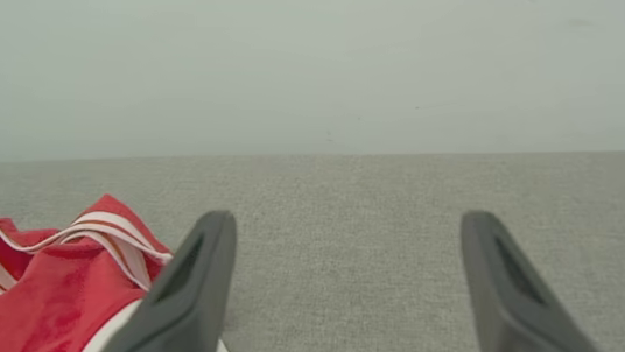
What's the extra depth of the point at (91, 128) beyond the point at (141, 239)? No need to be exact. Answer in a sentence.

From the camera, the point at (91, 128) is more distant than the point at (141, 239) by 42 cm.

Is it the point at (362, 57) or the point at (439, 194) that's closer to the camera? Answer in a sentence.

Of the point at (362, 57) and the point at (439, 194), the one in front from the camera's view is the point at (439, 194).

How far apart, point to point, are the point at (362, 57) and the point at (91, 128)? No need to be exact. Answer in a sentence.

The point at (91, 128) lies at a distance from the point at (362, 57) of about 35 cm.

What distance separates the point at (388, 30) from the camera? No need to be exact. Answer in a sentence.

From where the picture was taken, the point at (388, 30) is about 61 cm away.

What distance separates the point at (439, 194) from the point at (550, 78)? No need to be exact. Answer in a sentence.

The straight-line distance between the point at (439, 194) and the point at (550, 78) is 27 cm.

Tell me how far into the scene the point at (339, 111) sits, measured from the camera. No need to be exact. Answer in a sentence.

The distance from the camera to the point at (339, 111) is 66 cm.

